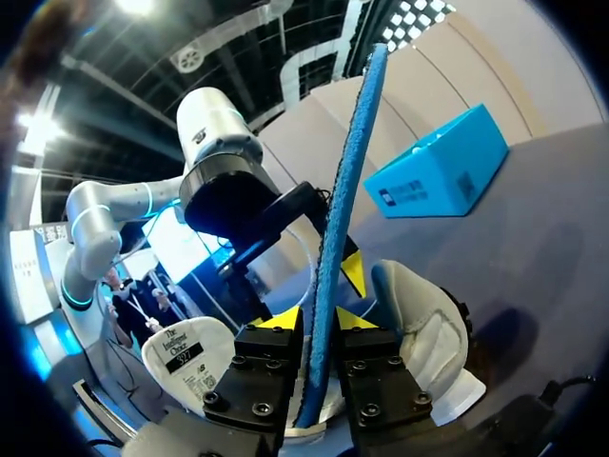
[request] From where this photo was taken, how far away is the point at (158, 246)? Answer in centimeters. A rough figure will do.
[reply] Approx. 137 cm
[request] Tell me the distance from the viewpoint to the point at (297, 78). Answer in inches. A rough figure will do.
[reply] Approx. 165 in
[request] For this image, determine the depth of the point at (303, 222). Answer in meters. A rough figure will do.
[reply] Approx. 1.92 m
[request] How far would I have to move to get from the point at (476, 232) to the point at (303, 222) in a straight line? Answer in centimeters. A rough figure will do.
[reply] Approx. 174 cm
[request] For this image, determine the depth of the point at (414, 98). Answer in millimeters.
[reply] Approx. 1643 mm
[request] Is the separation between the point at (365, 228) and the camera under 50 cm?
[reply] No
